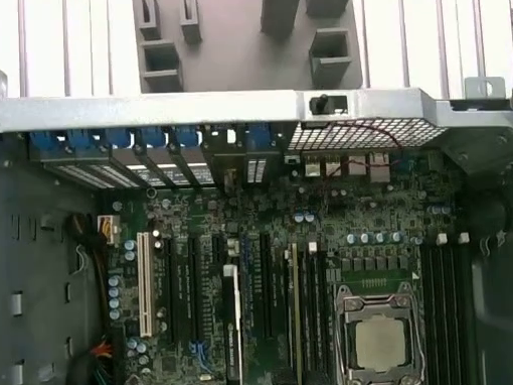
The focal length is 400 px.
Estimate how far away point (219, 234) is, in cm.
34.5
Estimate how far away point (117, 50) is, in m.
0.367
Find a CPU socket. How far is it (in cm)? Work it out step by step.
Position in the image: (379, 353)
Edges: (335, 344), (419, 339)
Apparent size = √((419 - 335)² + (344 - 339)²) = 84 px
True size ≈ 7.5 cm
Distance = focal length · true size / apparent size = 400 · 7.5 / 84 = 35.7 cm
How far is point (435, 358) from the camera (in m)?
0.351
